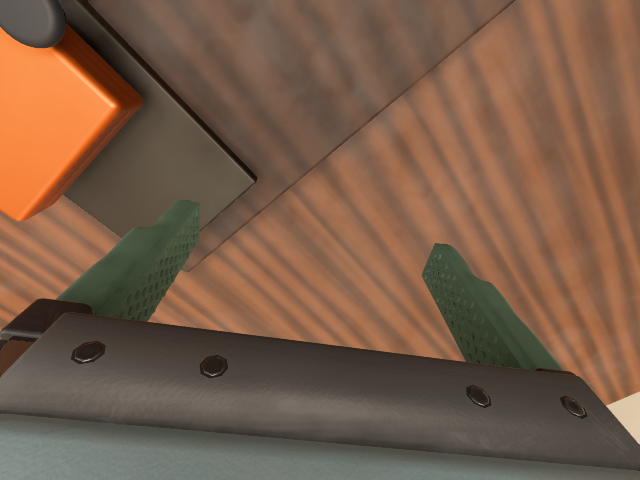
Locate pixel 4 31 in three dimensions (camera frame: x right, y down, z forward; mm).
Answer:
(-124, -82, 125)

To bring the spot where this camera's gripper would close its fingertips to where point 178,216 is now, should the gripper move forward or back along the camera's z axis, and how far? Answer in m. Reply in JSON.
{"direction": "back", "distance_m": 0.027}

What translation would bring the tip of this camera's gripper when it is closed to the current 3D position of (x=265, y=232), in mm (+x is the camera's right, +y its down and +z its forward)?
(-42, -6, 97)

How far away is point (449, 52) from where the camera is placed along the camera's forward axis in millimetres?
185

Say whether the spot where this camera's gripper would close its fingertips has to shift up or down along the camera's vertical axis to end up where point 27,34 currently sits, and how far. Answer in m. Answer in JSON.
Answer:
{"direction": "up", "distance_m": 0.077}

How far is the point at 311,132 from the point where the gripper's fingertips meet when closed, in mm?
86

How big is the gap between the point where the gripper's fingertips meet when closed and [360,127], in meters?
0.092

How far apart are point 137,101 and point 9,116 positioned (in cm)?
5.1

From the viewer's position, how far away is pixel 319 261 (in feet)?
0.872

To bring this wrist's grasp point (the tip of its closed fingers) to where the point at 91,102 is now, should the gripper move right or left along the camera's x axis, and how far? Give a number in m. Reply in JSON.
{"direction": "left", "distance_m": 0.099}

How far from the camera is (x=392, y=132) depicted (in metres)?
0.217

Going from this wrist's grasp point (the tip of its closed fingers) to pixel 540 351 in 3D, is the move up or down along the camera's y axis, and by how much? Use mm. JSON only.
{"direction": "down", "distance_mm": 33}

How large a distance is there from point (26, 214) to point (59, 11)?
101 millimetres

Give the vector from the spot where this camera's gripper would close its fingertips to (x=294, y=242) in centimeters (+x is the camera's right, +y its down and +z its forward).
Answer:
(-2.0, 0.1, 10.3)

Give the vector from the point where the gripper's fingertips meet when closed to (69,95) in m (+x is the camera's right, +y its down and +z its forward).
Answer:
(-0.107, -0.063, -0.016)

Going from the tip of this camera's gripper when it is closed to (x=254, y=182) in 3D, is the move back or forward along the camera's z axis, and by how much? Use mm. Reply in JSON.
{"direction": "forward", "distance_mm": 53}

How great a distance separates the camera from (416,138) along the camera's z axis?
0.220 m

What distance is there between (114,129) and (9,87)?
0.127 feet

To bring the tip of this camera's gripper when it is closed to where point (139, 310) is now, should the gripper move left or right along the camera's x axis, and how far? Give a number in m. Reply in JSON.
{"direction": "left", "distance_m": 0.052}

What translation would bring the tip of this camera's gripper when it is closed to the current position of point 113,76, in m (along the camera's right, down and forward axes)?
(-0.096, -0.078, -0.003)
